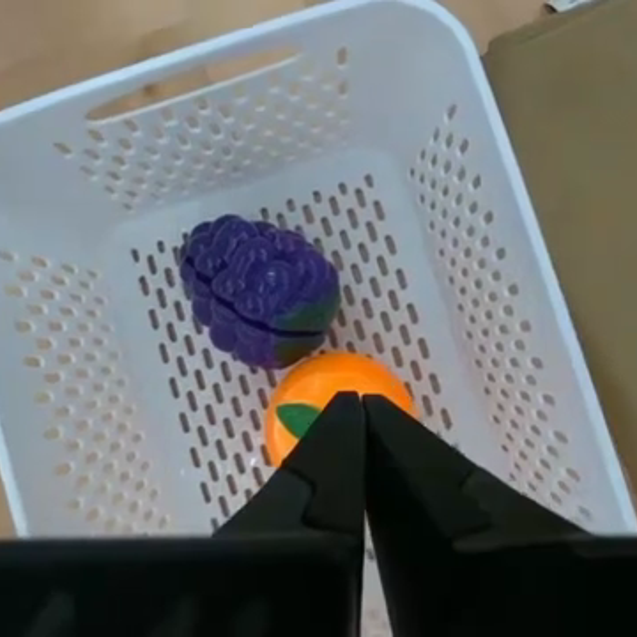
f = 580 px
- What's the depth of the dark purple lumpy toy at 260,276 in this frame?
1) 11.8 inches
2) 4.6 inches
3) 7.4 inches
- 3
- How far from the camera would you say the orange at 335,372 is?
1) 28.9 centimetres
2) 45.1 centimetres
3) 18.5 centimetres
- 3
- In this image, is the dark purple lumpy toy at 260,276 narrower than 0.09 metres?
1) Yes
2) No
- 1
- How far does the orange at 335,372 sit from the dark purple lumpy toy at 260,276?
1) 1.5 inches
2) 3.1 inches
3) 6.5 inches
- 1
